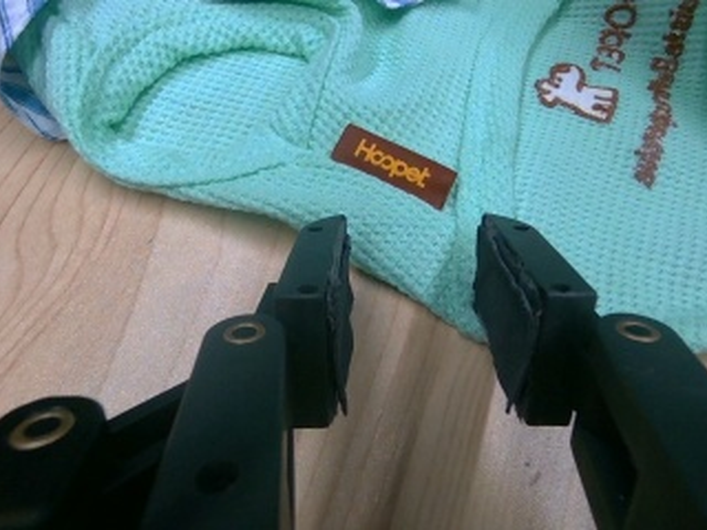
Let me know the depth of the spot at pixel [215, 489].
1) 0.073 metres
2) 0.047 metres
2
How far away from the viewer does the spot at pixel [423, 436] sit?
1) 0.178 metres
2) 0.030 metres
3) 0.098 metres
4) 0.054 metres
3
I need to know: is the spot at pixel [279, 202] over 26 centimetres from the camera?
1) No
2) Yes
1
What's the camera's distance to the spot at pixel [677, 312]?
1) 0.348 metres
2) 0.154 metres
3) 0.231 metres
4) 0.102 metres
4
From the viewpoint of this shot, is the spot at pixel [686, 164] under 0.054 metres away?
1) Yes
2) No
2
